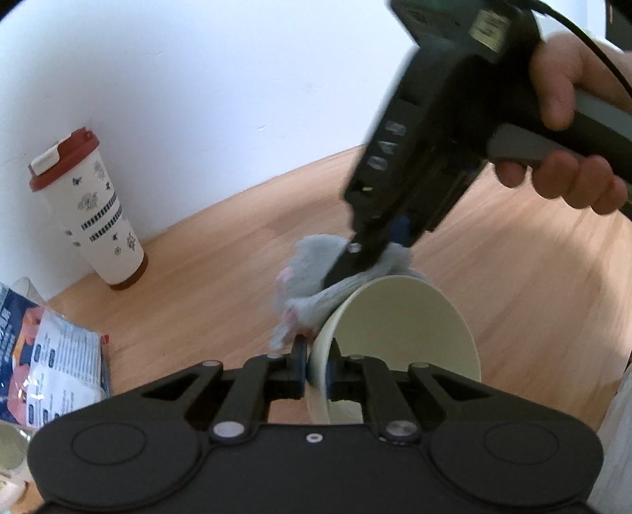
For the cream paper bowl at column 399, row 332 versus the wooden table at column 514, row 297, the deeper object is the wooden table.
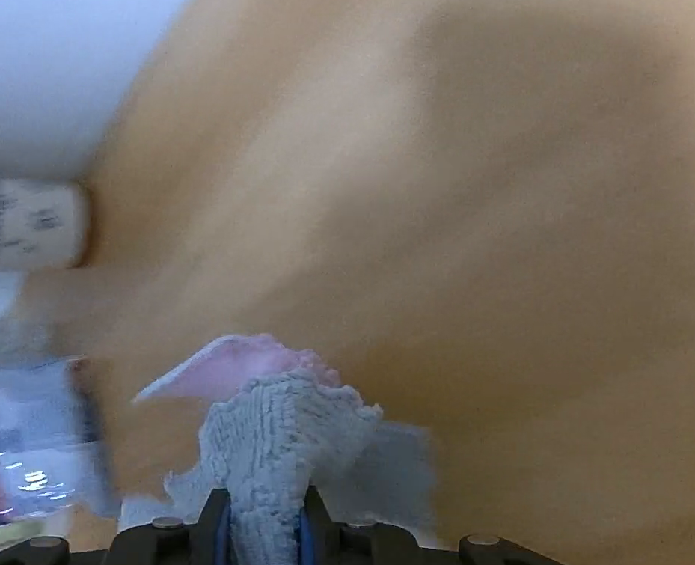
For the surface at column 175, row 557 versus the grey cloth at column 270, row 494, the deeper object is the grey cloth at column 270, row 494.
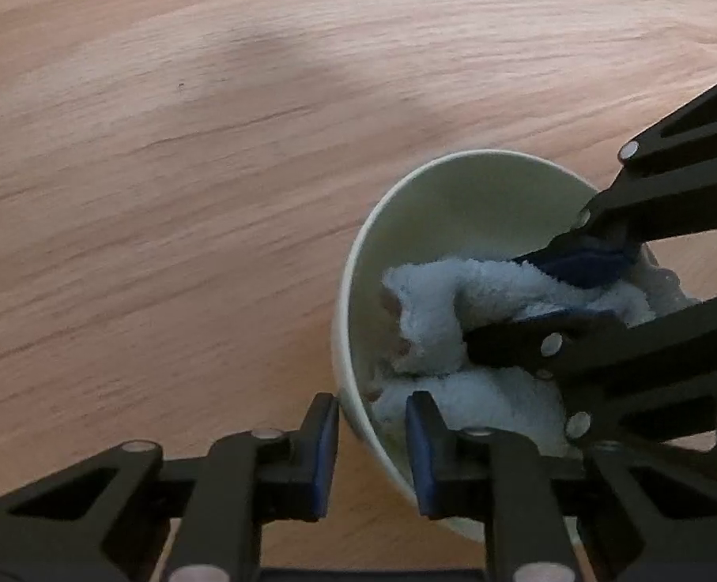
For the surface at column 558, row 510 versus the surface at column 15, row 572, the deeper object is the surface at column 558, row 510.
